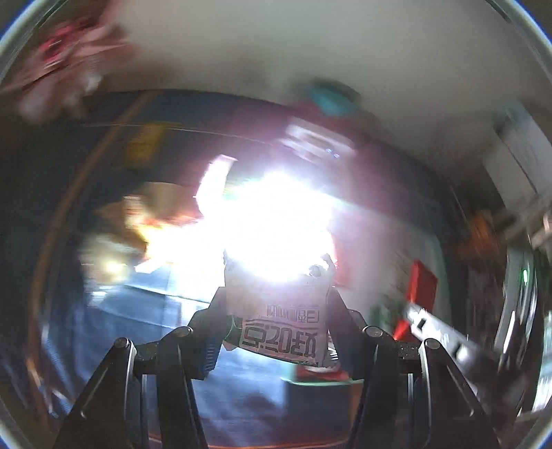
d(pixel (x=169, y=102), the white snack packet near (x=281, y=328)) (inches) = 19.7
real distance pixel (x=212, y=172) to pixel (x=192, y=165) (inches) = 2.2
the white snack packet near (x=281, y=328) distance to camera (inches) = 3.9
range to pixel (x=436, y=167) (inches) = 21.5
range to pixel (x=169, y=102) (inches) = 14.5
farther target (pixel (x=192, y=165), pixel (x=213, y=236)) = pixel (x=192, y=165)
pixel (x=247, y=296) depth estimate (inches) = 4.3
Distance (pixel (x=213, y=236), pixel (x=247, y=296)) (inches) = 6.2
